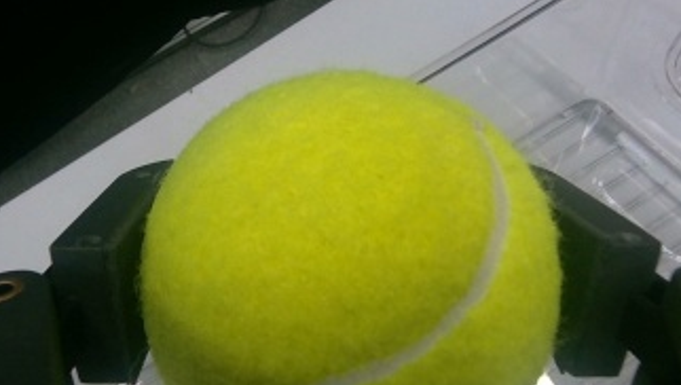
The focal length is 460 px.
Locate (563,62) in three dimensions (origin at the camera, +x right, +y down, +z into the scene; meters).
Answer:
(0.095, -0.056, 0.207)

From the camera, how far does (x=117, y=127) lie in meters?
1.114

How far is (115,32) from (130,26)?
3.6 centimetres

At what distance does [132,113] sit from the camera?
1.129m

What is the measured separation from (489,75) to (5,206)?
265 millimetres

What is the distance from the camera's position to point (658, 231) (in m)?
0.179

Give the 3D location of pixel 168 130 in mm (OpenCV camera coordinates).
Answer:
(-96, -35, 249)

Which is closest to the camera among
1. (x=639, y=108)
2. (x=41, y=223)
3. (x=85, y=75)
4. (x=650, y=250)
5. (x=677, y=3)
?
(x=650, y=250)

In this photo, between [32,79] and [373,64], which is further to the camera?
[32,79]

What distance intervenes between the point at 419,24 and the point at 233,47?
39.88 inches

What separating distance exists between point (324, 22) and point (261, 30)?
988 millimetres

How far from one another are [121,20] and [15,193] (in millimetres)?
512

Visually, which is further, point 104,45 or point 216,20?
point 216,20

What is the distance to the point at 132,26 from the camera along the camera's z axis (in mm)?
1016

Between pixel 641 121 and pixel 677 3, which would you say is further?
pixel 641 121

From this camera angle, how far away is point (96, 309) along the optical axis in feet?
0.220

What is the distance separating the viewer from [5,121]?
99.0 centimetres

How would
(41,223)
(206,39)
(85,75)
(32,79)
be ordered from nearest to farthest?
1. (41,223)
2. (32,79)
3. (85,75)
4. (206,39)

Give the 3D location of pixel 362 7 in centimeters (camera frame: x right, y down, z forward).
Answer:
(1.2, -10.5, 26.5)

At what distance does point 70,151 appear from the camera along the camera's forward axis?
1106mm

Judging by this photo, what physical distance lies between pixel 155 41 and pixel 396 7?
0.986 m

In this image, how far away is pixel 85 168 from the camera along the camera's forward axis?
9.67 inches

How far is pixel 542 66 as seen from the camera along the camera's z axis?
21.2 cm
